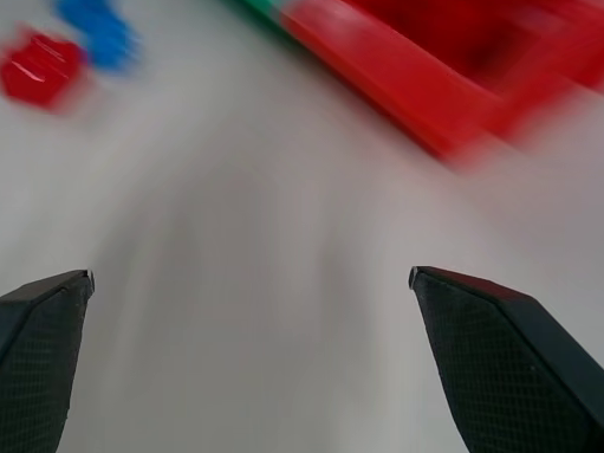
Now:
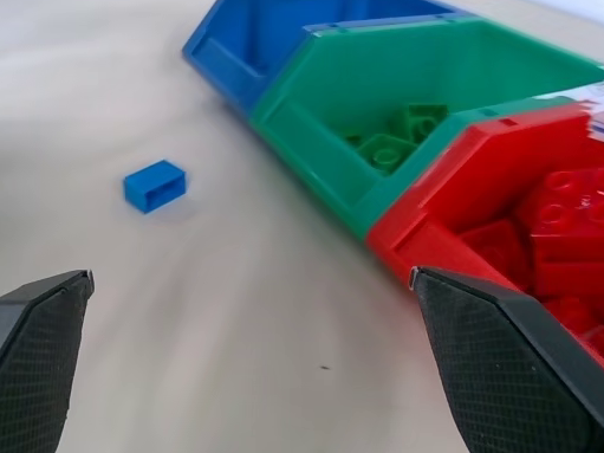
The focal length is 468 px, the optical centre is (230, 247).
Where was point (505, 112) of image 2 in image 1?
out of view
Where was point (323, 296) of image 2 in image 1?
[255, 96]
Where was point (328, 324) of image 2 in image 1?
[260, 116]
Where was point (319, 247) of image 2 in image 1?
[250, 59]
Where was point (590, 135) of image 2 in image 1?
out of view
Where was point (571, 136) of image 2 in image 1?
out of view
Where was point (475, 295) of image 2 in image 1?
on the gripper
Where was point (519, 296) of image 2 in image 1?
on the gripper
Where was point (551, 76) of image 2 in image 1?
out of view
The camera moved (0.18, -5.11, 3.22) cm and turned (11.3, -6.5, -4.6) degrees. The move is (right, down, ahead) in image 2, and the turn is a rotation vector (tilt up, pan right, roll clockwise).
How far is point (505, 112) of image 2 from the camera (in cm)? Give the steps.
In image 1: out of view, so can't triangulate
Depth by eye ≈ 20.5 cm
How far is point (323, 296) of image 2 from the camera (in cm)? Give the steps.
In image 1: (255, 96)
Lens distortion: small
With the camera's turn undone = (255, 96) rotated by (-11.3, 6.5, 4.6) degrees = (315, 196)
Shift in y = 196 − 296 = -100 px
Pixels from centre = 196 − 247 = -51 px
Depth = (focal length × move down − pixels from centre × move ahead) ÷ shift = (468 × (-5.11) − (-51) × 3.22) ÷ (-100) = (-2391.48 − (-164.22)) ÷ (-100) = -2227.26 ÷ (-100) = 22.3 cm
